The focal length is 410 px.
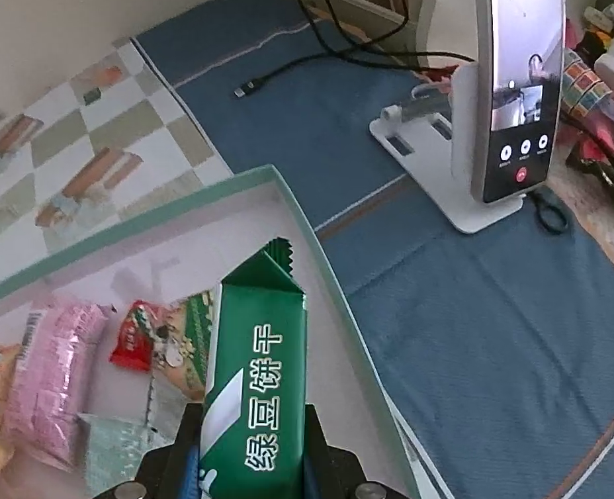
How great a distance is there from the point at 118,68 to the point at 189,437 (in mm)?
430

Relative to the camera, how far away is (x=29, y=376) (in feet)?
0.57

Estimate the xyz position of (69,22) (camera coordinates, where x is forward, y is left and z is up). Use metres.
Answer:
(0.375, 0.267, 0.290)

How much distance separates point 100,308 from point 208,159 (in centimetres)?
14.1

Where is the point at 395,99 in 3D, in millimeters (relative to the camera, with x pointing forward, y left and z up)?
(310, -74, 122)

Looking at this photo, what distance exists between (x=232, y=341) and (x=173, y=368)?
0.08m

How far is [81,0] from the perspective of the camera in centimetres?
36.5

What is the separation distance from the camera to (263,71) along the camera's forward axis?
349 mm

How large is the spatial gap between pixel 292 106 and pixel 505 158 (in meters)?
0.17

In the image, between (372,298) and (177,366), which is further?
(372,298)

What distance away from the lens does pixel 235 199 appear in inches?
9.91

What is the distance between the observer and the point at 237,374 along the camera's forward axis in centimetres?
9.7

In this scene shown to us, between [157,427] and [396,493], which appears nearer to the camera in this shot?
[396,493]

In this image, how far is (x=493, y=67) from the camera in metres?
0.18

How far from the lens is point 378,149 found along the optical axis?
28.4cm

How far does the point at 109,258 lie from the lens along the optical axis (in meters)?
0.25

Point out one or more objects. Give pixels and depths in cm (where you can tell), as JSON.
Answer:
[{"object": "white stand", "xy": [464, 200], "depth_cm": 25.1}, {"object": "black cable", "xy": [304, 59]}, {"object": "green biscuit packet", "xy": [257, 403], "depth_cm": 9.3}]
